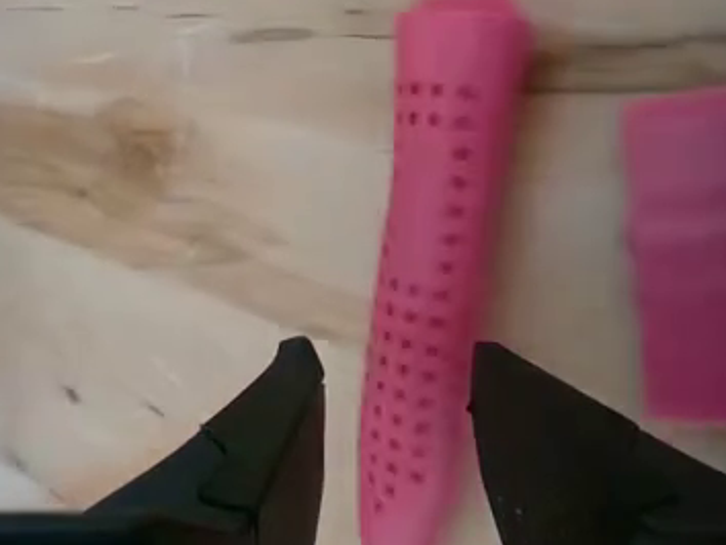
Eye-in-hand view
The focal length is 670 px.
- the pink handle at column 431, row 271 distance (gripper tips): 1.9 cm
